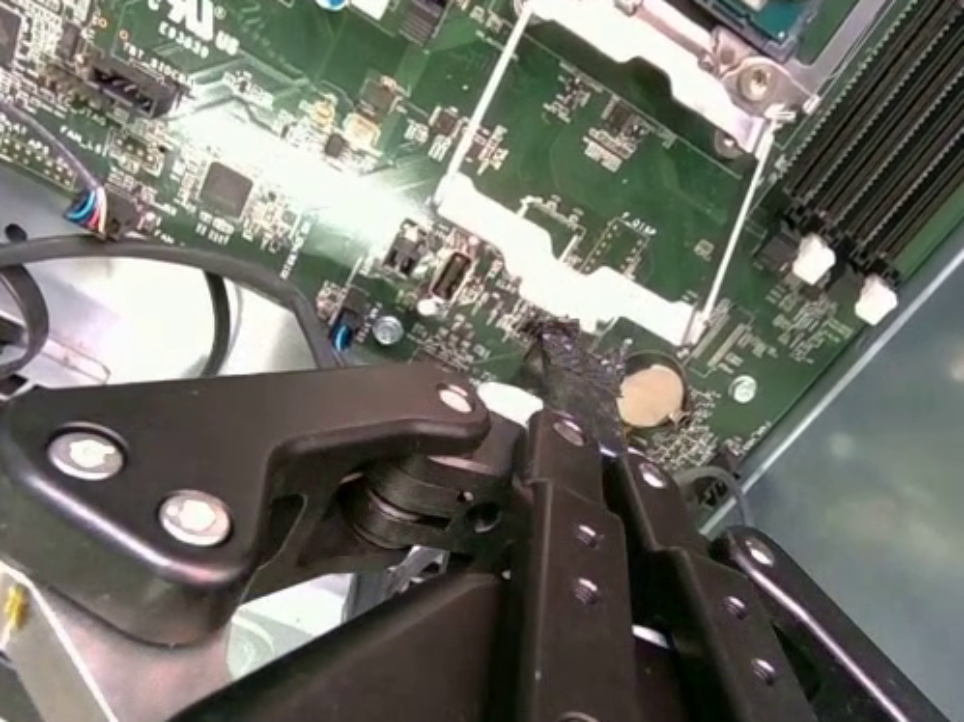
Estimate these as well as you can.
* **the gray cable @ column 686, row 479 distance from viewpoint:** 0.22 metres
